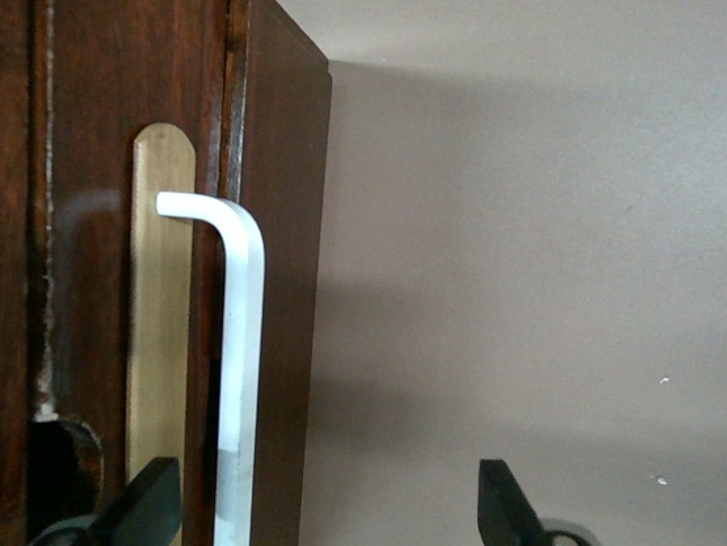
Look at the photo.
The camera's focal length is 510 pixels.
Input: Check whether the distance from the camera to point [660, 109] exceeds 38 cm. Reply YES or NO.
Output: NO.
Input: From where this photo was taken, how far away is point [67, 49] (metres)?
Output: About 0.122 m.
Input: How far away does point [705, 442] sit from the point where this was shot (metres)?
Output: About 0.258 m.
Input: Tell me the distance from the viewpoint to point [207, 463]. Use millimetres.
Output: About 199 mm.
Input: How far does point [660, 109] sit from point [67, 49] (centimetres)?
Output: About 26.0 cm.
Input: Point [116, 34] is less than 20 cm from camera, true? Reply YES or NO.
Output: YES.
